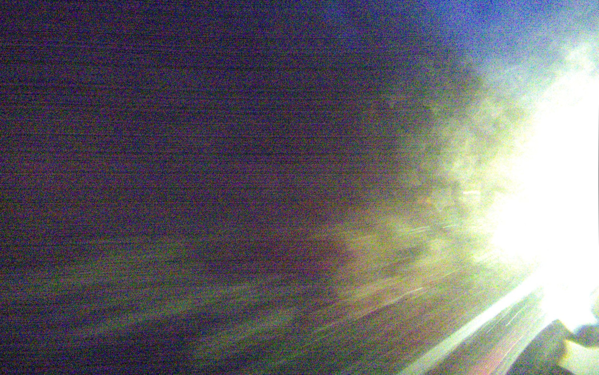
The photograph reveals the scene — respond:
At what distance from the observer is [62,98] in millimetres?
6395

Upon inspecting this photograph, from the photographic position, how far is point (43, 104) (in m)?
5.80

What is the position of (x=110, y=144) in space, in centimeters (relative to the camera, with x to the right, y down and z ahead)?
(-298, -61, 500)

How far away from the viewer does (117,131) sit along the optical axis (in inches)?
245

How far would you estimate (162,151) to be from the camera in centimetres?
599

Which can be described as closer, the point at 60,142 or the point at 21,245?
the point at 21,245

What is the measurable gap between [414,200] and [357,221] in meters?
3.58

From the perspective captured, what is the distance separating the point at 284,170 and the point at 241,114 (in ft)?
12.8

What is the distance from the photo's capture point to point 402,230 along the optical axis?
6637 mm

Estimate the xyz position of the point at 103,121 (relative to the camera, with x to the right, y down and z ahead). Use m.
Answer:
(-3.84, -1.21, 6.21)

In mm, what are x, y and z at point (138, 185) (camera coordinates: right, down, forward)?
(-2445, 20, 4805)

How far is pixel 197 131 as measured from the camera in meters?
7.00

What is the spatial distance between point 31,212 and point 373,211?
211 inches

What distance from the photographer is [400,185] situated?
9.09 meters

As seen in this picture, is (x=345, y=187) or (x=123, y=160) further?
(x=345, y=187)

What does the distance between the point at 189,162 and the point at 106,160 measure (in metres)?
1.51

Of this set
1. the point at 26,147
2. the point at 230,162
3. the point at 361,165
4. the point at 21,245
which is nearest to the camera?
the point at 21,245

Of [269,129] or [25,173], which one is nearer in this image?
[25,173]

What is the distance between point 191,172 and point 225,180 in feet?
2.10

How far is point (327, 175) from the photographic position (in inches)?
299

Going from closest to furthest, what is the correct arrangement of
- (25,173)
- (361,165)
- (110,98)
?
1. (25,173)
2. (110,98)
3. (361,165)

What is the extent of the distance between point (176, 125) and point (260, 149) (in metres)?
2.05

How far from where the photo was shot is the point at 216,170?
20.0ft
